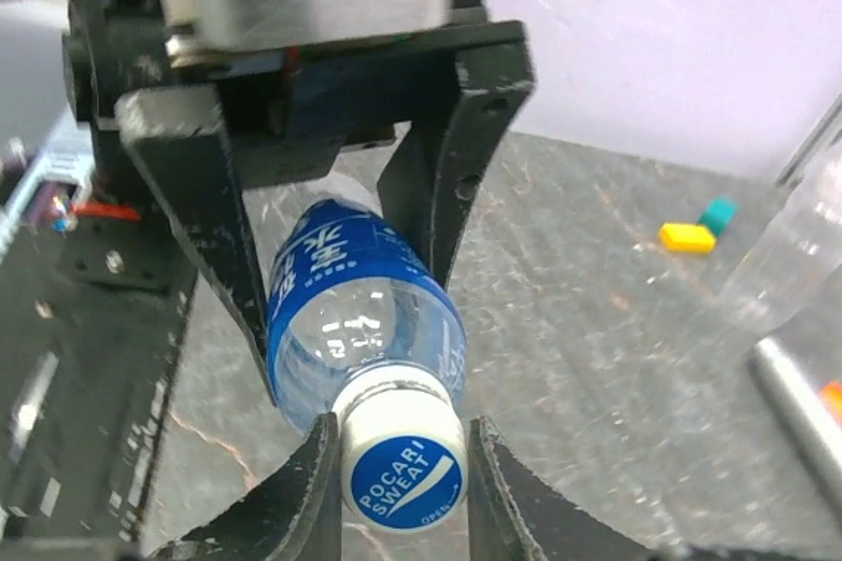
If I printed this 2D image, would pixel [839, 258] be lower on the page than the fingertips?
no
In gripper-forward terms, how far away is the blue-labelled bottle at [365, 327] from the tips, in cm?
3.1
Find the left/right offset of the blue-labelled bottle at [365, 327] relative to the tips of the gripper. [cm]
left 1.2
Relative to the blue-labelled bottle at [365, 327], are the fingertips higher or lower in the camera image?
lower
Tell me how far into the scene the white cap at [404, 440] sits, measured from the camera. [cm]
13.1
